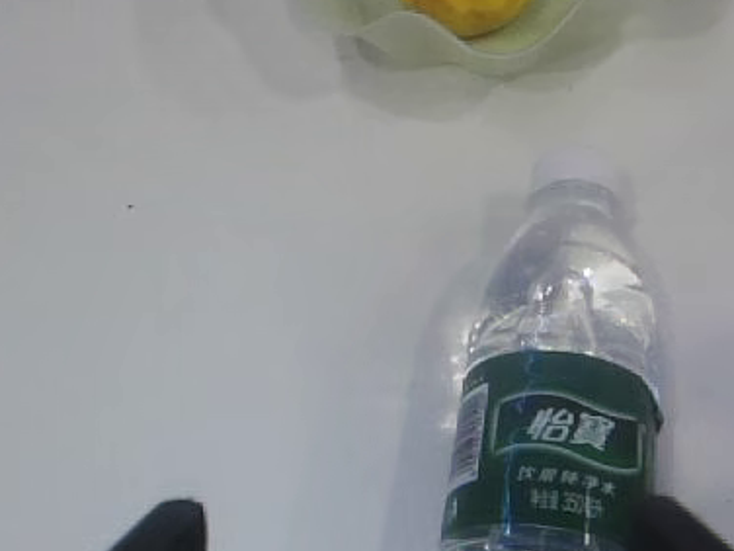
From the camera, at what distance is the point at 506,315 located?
29.6cm

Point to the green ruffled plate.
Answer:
(590, 16)

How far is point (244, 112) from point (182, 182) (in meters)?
0.045

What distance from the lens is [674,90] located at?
40.5 centimetres

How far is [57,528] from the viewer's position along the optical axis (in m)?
0.330

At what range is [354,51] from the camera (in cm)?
44.7

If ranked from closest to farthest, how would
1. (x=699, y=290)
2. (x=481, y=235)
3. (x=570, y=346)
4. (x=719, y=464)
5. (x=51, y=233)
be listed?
1. (x=570, y=346)
2. (x=719, y=464)
3. (x=699, y=290)
4. (x=481, y=235)
5. (x=51, y=233)

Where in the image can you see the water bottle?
[561,434]

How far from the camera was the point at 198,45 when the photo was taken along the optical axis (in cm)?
46.5

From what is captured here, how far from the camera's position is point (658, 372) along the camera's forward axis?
0.331 meters

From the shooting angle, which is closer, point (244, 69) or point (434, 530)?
point (434, 530)

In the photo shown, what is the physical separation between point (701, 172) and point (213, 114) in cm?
21.1

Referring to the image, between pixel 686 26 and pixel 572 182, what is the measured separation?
0.462 ft

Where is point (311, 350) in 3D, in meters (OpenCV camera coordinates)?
(-0.021, 0.028, 0.357)

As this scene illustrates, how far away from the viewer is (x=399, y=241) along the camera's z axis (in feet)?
1.249

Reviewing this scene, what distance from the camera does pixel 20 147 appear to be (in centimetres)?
44.2

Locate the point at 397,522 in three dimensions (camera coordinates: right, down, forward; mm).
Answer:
(10, 81, 313)

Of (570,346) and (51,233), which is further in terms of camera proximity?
(51,233)

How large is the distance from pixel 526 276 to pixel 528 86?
0.141m
